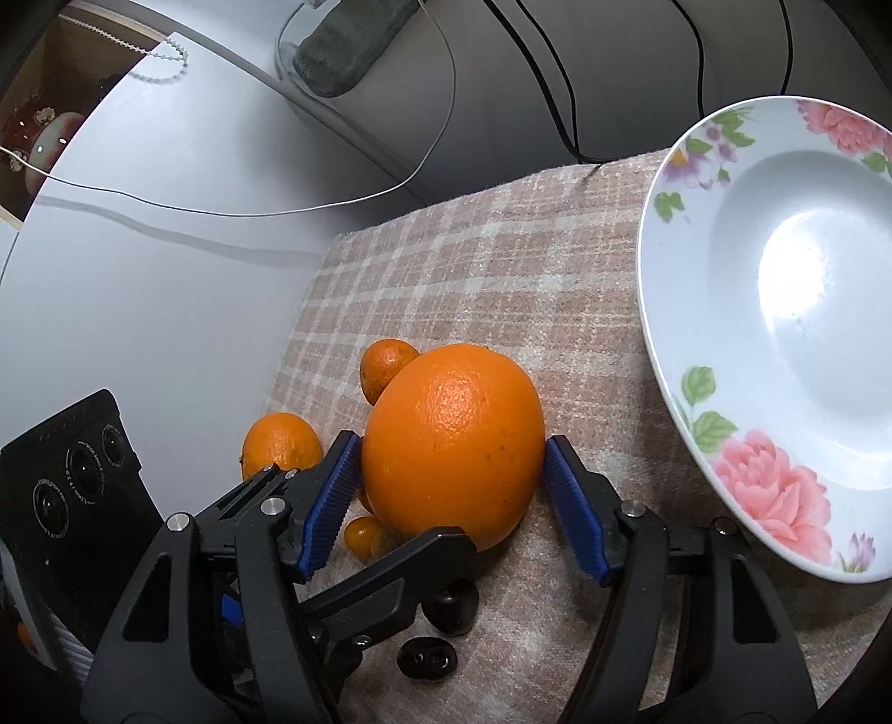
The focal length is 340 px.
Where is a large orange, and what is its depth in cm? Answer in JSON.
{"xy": [453, 444], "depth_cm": 9.5}
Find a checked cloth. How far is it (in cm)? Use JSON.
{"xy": [474, 288], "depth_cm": 18.9}
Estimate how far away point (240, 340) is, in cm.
32.9
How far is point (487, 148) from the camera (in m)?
0.339
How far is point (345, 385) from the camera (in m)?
0.242
